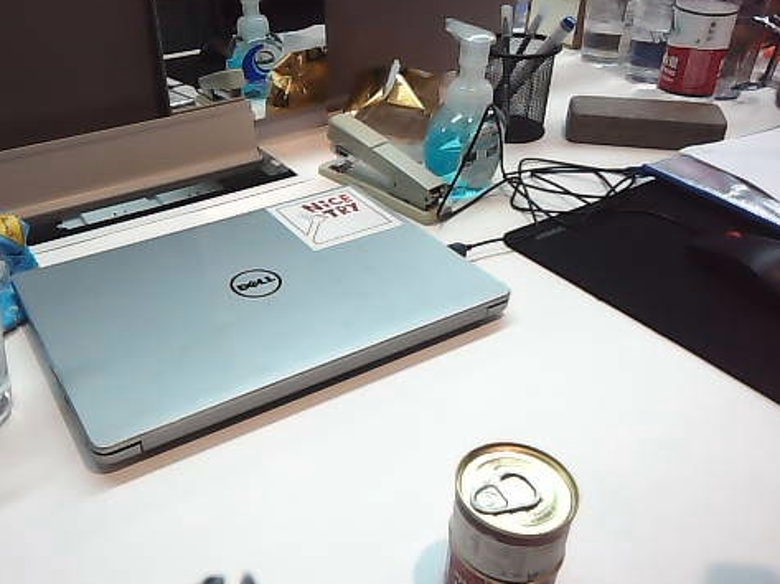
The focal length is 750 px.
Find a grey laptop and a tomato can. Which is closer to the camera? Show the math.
Grey laptop: at (173, 334), depth ≈ 52.3 cm
Tomato can: at (516, 495), depth ≈ 33.7 cm
Depths: 33.7 < 52.3
Answer: tomato can
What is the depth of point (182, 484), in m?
0.44
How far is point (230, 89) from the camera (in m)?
0.96
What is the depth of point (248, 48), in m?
1.00
